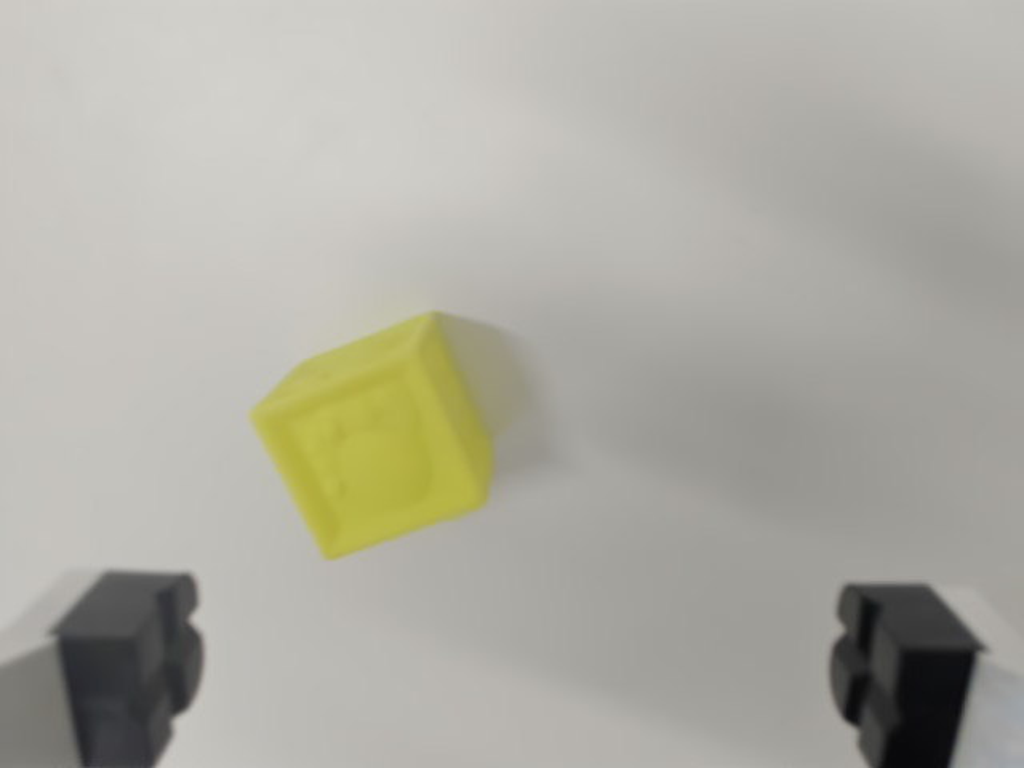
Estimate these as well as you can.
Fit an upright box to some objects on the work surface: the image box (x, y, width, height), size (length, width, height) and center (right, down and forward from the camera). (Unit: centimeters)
1. yellow cube: [251, 314, 240, 244], [5.6, 5.5, 5.0], [-4.1, 1.3, 26.4] cm

